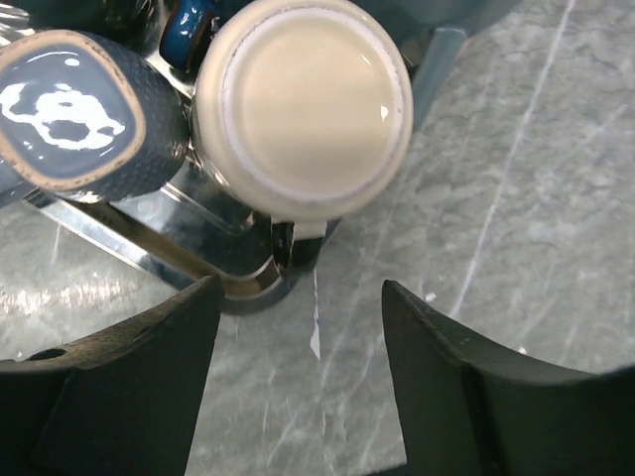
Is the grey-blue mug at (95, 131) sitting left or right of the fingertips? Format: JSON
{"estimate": "left"}
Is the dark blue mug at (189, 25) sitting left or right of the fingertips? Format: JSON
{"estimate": "left"}
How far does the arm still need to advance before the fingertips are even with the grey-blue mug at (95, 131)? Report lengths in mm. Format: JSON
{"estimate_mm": 18}
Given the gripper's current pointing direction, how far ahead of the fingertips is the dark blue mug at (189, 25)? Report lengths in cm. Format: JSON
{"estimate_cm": 8.8}
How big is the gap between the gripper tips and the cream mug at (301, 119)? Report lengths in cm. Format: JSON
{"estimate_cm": 6.2}
